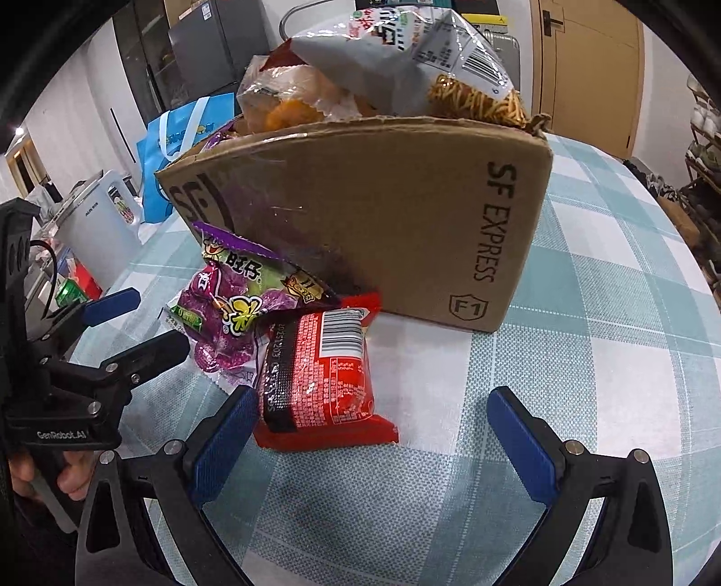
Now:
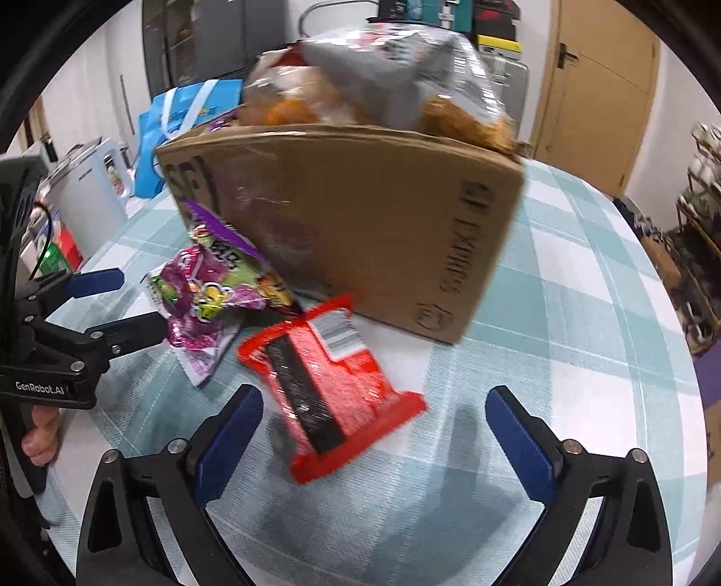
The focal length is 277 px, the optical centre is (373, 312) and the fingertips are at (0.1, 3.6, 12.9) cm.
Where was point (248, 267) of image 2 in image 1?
[272, 270]
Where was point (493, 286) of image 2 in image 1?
[525, 268]
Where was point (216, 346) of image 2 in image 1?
[255, 359]
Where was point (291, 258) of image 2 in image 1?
[315, 263]
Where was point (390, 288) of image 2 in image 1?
[419, 283]
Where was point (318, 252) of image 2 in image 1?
[343, 255]
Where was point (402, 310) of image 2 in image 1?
[437, 304]
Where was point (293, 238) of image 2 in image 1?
[313, 244]
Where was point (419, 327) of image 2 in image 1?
[456, 319]
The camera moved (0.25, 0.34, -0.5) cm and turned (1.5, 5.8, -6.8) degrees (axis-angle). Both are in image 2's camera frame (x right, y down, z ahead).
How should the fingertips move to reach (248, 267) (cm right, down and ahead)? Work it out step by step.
In image 1: (272, 270)
Lens distortion: small
Without the rotation = (272, 270) rotated by (-1.5, -5.8, 6.8) degrees = (245, 262)
Shift in y = 262 - 267 = -5 px, too small to triangulate
Depth ≈ 13.9 cm
Right of the camera ≈ -6.8 cm
Down from the camera ≈ -2.5 cm
Offset = (right, down, depth) - fingertips = (-6.8, -2.5, 13.9) - (0.1, 3.6, 12.9) = (-6.9, -6.1, 1.0) cm
Would closing now pinch that exact spot? no
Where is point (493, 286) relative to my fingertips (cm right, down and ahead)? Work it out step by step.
In image 1: (525, 268)
Lens distortion: too large to triangulate
Depth ≈ 18.8 cm
Right of the camera ≈ 8.7 cm
Down from the camera ≈ -1.9 cm
Offset = (right, down, depth) - fingertips = (8.7, -1.9, 18.8) - (0.1, 3.6, 12.9) = (8.6, -5.5, 5.9) cm
Would closing now pinch that exact spot? no
